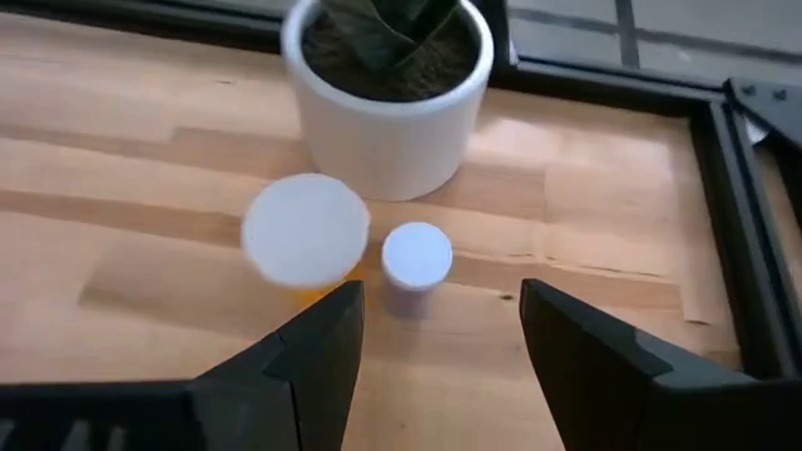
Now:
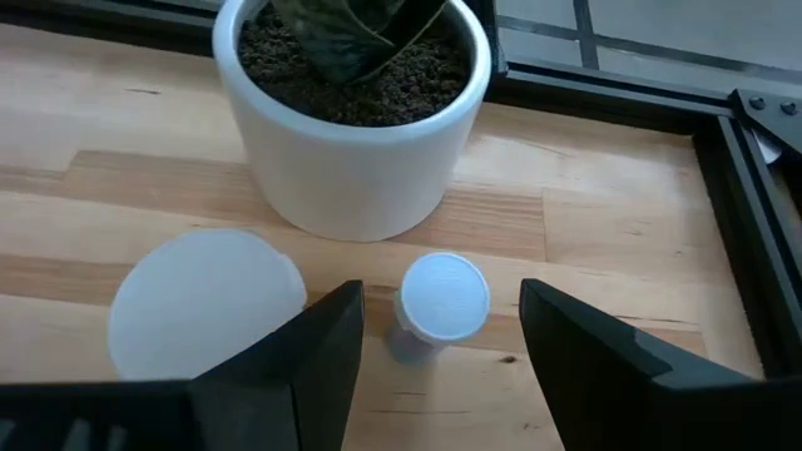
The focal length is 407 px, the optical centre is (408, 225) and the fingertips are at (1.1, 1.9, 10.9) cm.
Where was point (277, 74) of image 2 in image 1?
[331, 64]
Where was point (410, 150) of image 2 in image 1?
[424, 123]
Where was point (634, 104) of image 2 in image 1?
[632, 92]
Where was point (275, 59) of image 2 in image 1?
[329, 53]
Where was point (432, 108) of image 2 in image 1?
[444, 90]
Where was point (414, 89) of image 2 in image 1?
[432, 76]
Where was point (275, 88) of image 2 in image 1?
[327, 74]
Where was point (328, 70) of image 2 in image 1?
[367, 61]
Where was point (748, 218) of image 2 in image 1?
[728, 191]
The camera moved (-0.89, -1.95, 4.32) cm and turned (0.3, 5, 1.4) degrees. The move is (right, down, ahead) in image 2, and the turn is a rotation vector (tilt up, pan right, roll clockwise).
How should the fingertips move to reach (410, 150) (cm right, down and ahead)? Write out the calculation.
Same point in image 1: (424, 123)
Lens distortion: small
With the camera's turn undone = (424, 123) rotated by (-0.3, -5, -1.4) degrees = (386, 125)
Shift in y = 125 - 150 = -25 px
Pixels from centre = 125 - 225 = -100 px
Depth = (focal length * move down - pixels from centre * move ahead) / shift = (407 * (-1.95) - (-100) * 4.32) / (-25) = (-793.65 - (-432)) / (-25) = -361.65 / (-25) = 14.5 cm
Right of the camera = (x - centre x) * depth / focal length = (410 - 408) * 14.5 / 407 = 0.1 cm
Down from the camera = (y - centre y) * depth / focal length = (150 - 225) * 14.5 / 407 = -2.7 cm
Offset = (right, down, depth) - fingertips = (0.1, -2.7, 14.5) - (1.1, 1.9, 10.9) = (-1.0, -4.6, 3.6) cm
Is that point where the fingertips would close? no
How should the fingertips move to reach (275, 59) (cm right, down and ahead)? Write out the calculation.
Same point in image 1: (329, 53)
Lens distortion: small, but the shift is too small to rely on once the turn is undone
Estimated depth: about 14.6 cm
Right of the camera = (x - centre x) * depth / focal length = (275 - 408) * 14.6 / 407 = -4.8 cm
Down from the camera = (y - centre y) * depth / focal length = (59 - 225) * 14.6 / 407 = -6.0 cm
Offset = (right, down, depth) - fingertips = (-4.8, -6.0, 14.6) - (1.1, 1.9, 10.9) = (-5.9, -7.9, 3.7) cm
Is that point where the fingertips would close? no
